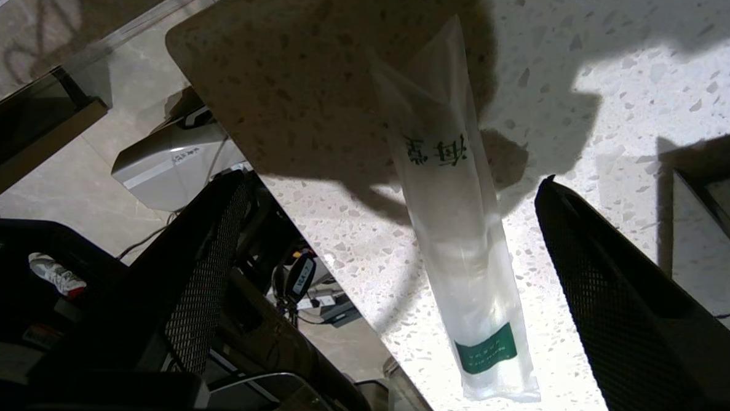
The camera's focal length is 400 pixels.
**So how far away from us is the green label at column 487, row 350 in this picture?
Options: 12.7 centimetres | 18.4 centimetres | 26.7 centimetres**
18.4 centimetres

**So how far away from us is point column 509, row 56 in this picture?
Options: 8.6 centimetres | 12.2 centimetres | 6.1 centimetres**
12.2 centimetres

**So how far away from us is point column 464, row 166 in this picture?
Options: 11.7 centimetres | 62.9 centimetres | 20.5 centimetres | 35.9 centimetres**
11.7 centimetres

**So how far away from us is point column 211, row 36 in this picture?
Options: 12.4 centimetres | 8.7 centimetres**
12.4 centimetres

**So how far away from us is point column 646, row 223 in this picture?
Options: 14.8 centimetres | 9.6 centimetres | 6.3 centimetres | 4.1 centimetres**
14.8 centimetres

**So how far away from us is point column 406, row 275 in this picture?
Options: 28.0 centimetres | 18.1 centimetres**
18.1 centimetres

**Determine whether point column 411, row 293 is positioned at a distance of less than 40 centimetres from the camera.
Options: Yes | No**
Yes

